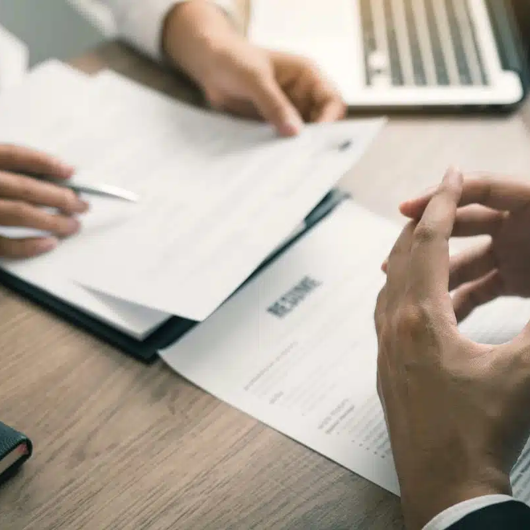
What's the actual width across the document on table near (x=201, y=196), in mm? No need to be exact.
around 171mm
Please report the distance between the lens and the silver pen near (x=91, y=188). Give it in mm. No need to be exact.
around 783mm
